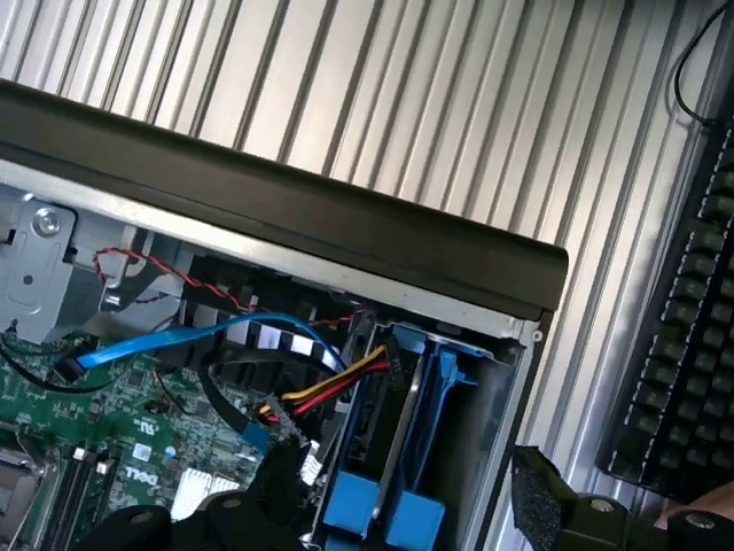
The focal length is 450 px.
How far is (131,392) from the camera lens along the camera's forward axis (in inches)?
13.95

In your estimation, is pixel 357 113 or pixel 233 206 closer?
pixel 233 206

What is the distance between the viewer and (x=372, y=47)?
0.379m

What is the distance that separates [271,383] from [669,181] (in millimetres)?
355

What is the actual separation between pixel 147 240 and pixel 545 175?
30.5cm

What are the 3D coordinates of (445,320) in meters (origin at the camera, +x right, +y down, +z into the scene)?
(0.035, 0.018, 0.202)

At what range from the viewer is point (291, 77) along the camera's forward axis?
1.243 feet

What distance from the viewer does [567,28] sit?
0.377m

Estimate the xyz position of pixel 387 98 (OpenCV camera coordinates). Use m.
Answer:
(0.018, -0.153, 0.377)

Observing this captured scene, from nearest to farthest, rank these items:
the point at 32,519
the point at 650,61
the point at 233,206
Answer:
the point at 233,206, the point at 32,519, the point at 650,61

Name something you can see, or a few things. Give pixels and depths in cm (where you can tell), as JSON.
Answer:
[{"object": "flat blue cable", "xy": [172, 338]}, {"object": "disk", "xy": [344, 504], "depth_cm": 21.4}]

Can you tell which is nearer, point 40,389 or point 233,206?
point 233,206

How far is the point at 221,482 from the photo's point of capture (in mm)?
347

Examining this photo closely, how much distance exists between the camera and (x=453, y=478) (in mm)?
246

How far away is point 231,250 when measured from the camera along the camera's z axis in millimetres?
205

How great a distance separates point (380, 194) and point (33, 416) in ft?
1.125

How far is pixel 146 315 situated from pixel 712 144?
0.472 metres

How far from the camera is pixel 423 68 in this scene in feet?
1.239
